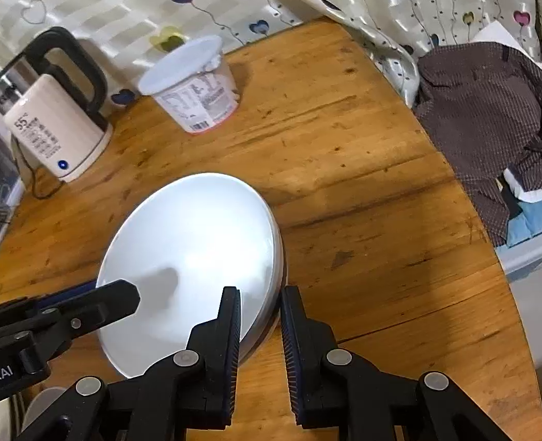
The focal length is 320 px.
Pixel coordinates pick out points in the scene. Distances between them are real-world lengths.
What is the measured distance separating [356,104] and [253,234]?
0.714ft

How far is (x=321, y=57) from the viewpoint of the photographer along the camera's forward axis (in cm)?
38.8

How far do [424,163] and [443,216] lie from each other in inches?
2.07

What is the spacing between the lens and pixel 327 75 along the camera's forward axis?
35.6 cm

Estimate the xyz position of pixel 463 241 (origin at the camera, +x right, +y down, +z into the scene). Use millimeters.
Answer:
(132, 15, 189)

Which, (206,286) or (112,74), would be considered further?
(112,74)

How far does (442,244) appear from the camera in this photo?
195 millimetres

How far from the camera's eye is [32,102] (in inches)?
14.55

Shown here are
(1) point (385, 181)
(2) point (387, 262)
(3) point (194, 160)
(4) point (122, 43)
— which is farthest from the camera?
(4) point (122, 43)

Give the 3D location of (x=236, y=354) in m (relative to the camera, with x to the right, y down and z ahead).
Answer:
(-0.010, 0.040, 0.089)

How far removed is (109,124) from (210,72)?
306 mm

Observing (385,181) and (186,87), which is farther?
(186,87)

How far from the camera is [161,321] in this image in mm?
166

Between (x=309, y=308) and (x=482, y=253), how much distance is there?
0.411ft

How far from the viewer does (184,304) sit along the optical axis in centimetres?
17.3

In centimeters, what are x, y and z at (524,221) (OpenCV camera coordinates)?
(46.4, 0.5, 44.4)

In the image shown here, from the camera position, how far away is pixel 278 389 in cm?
18.5

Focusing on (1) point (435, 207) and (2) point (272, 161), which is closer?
(1) point (435, 207)

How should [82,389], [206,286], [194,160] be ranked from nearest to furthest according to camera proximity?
[82,389]
[206,286]
[194,160]

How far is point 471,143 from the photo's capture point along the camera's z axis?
470 millimetres

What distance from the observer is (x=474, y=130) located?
0.464 metres

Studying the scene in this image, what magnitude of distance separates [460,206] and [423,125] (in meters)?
0.388

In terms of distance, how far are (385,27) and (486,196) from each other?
36.4 cm
